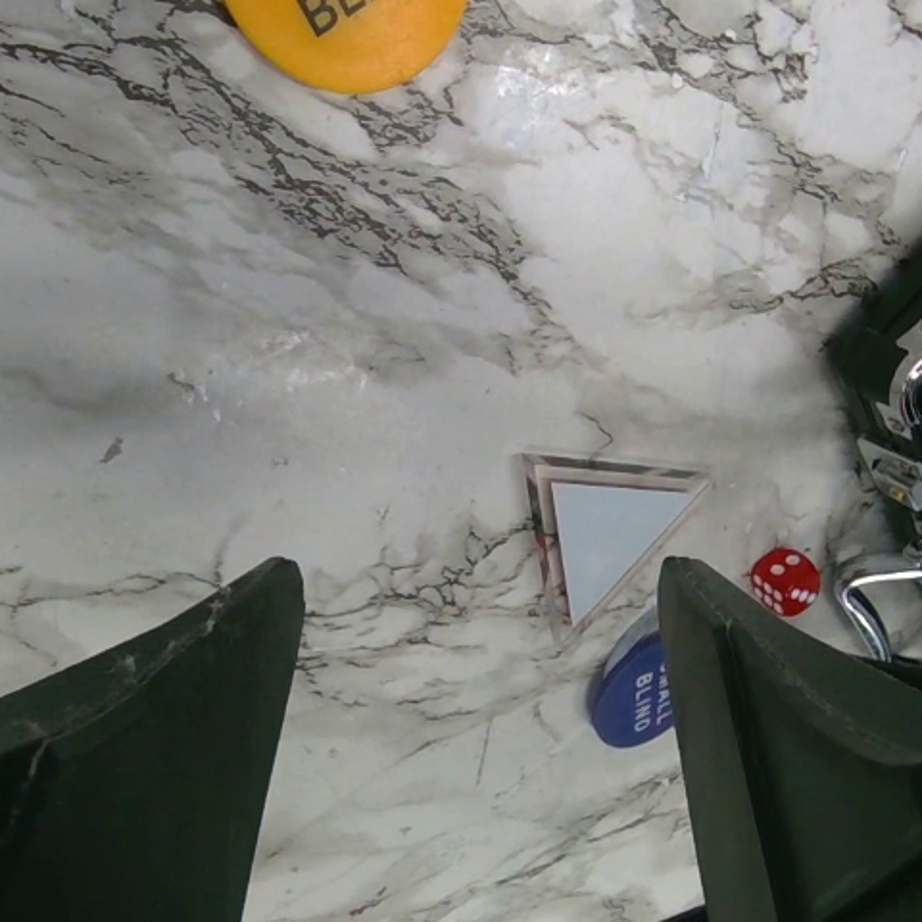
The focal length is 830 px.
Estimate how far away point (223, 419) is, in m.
0.177
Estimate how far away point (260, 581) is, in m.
0.127
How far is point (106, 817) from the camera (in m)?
0.076
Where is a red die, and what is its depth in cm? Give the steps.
Location: (784, 577)
Opposite edges: (762, 557), (809, 605)
Size in the image = sqrt((809 - 762)**2 + (605 - 557)**2) = 67 px
Real size ~ 2.3 cm
Depth = focal length * real size / size in the image = 830 * 2.3 / 67 = 28.5 cm
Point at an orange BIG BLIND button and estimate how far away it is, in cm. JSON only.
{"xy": [350, 47], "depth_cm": 15.2}
